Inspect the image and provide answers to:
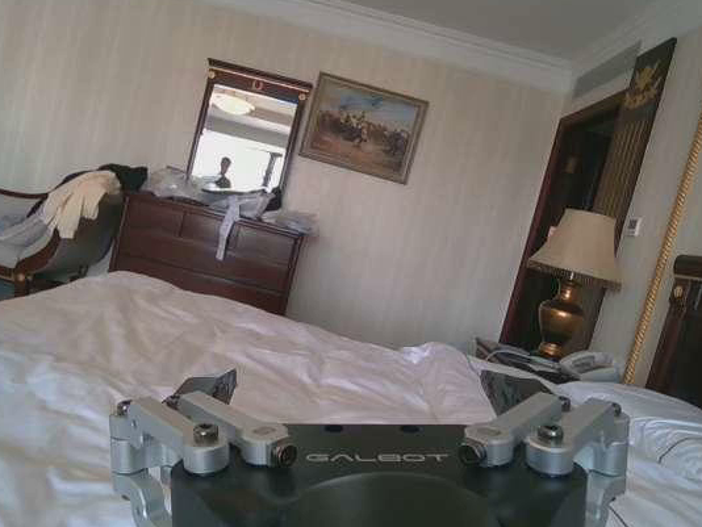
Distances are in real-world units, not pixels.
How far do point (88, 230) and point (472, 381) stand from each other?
103.61 inches

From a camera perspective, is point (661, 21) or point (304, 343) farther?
point (661, 21)

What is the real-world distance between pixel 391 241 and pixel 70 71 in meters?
2.632

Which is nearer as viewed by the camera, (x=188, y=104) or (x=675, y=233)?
(x=675, y=233)

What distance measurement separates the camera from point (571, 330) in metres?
2.482

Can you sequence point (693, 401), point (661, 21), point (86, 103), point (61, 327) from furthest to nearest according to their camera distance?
point (86, 103)
point (661, 21)
point (693, 401)
point (61, 327)

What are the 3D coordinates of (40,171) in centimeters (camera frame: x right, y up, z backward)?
(-227.4, 67.4, -366.5)

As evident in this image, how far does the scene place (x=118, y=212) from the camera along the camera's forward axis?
3.322 metres

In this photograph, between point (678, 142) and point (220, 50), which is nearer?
point (678, 142)

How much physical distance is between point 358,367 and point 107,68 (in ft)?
10.754

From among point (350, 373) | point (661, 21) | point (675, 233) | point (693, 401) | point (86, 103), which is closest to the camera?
point (350, 373)

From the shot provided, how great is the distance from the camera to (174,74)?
3.652m

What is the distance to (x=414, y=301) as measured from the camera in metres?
3.851

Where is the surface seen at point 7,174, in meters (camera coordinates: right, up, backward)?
(-2.518, 0.656, -3.657)

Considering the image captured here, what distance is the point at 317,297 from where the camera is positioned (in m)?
3.821

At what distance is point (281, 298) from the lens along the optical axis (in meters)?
3.305

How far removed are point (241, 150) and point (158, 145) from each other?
616mm

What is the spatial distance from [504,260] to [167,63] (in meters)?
2.843

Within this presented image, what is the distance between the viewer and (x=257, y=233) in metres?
3.264

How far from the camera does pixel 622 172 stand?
8.923ft

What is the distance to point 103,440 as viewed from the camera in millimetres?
687

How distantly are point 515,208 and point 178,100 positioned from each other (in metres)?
2.585

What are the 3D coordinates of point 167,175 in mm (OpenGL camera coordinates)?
(-1184, 570, -3281)
